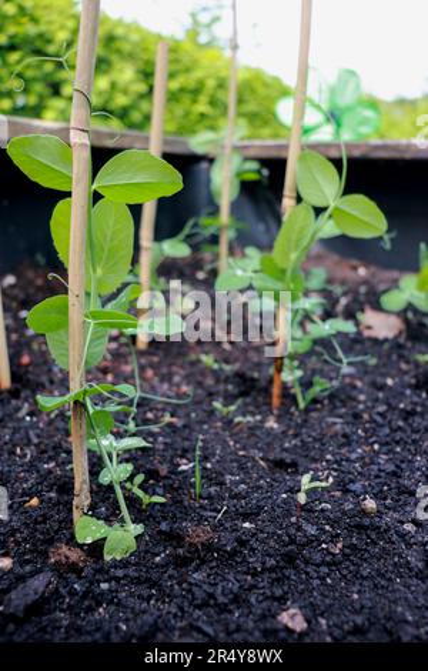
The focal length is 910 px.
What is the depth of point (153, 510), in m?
0.515
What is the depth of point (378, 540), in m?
0.493
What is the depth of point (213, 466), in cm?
56.7
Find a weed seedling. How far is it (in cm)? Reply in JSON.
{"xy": [307, 488], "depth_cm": 53.3}
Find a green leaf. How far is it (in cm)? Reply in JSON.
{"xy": [82, 396], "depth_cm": 45.0}
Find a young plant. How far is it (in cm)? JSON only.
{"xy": [99, 301], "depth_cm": 48.7}
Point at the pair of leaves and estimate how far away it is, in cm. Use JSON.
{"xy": [109, 179], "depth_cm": 44.5}
